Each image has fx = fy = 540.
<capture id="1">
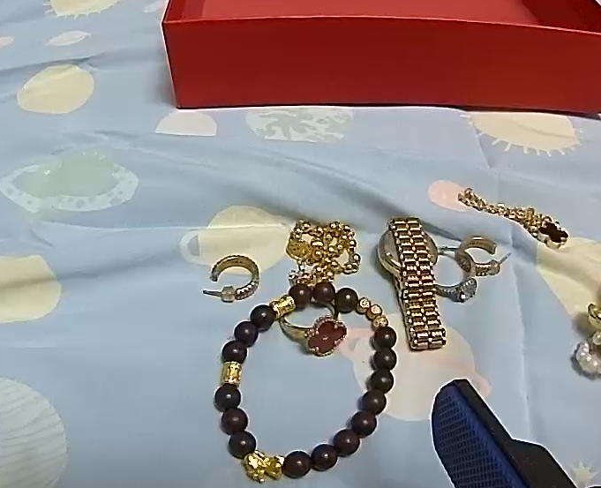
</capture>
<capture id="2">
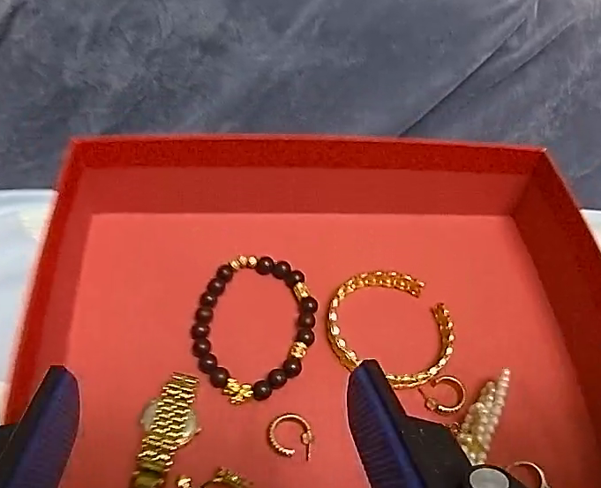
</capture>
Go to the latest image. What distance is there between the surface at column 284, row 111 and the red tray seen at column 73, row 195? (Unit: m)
about 0.475 m
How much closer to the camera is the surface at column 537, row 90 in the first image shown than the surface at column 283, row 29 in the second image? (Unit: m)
0.359 m
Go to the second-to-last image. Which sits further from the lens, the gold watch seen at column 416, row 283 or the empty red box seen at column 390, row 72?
the empty red box
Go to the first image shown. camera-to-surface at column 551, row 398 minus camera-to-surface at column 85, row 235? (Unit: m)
about -0.037 m
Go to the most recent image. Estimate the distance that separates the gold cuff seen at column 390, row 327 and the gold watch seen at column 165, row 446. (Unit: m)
about 0.112 m
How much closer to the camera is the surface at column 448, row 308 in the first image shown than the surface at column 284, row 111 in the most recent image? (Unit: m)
0.480 m
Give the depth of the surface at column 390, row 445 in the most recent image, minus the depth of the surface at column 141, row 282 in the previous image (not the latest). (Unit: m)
-0.102 m
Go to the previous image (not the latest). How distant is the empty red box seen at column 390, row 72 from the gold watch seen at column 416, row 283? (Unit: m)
about 0.114 m
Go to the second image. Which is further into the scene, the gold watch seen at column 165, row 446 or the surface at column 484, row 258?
the surface at column 484, row 258
